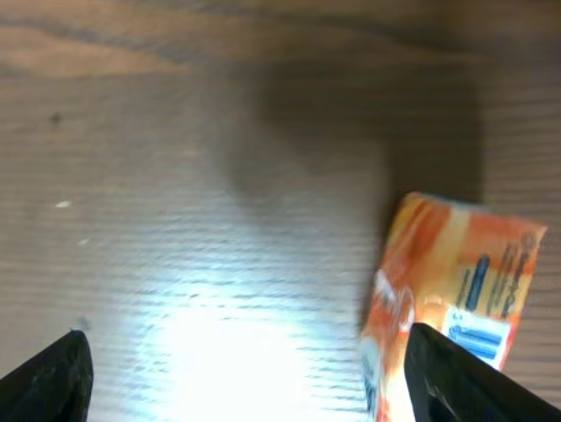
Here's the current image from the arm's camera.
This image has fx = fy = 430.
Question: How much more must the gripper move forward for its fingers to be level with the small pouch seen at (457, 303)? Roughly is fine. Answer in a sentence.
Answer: The approach-axis offset between the TCP and the small pouch seen at (457, 303) is 0.02 metres.

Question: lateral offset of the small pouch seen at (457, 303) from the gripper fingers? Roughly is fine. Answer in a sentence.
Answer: The left-right offset of the small pouch seen at (457, 303) with respect to the end effector is 0.06 metres to the right.

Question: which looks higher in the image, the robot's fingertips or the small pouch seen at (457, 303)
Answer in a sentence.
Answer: The small pouch seen at (457, 303) is higher in the image.

